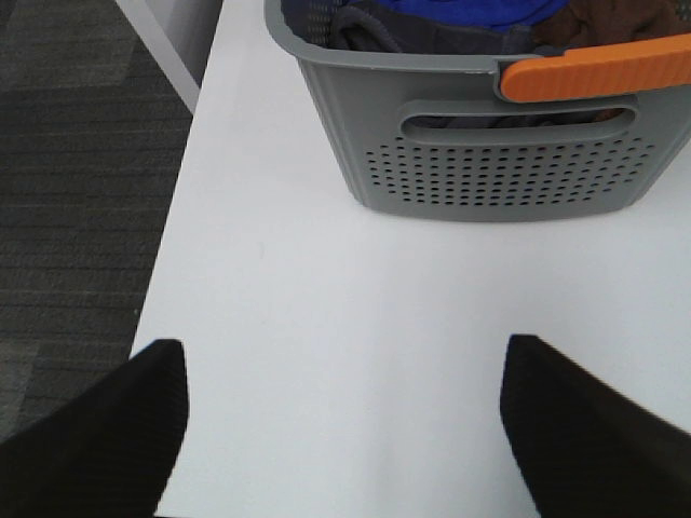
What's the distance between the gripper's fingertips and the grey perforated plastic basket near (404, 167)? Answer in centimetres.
23.8 cm.
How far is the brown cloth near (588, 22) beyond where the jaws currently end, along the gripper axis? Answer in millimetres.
340 mm.
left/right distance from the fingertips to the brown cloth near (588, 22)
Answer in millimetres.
Right by 194 mm.
